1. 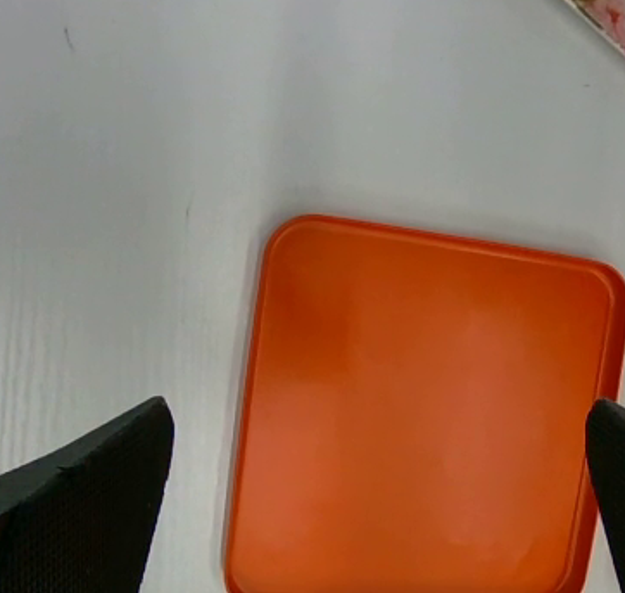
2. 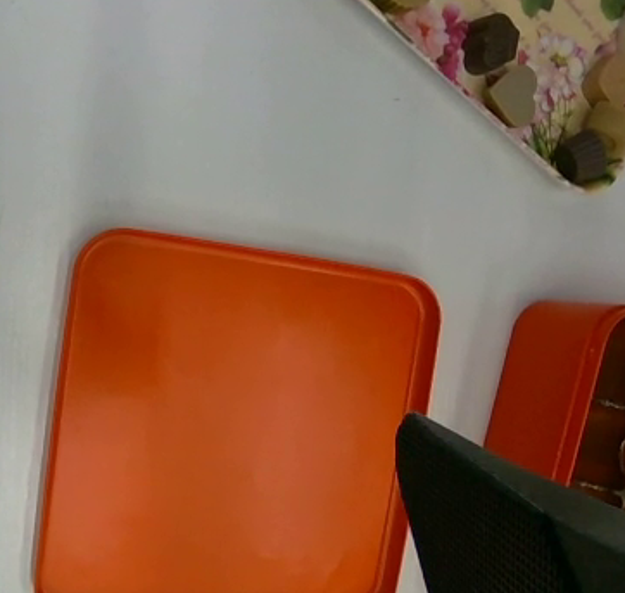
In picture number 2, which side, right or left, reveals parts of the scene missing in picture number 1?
right
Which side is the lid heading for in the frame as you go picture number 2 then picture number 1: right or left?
right
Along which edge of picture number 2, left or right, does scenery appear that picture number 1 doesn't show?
right
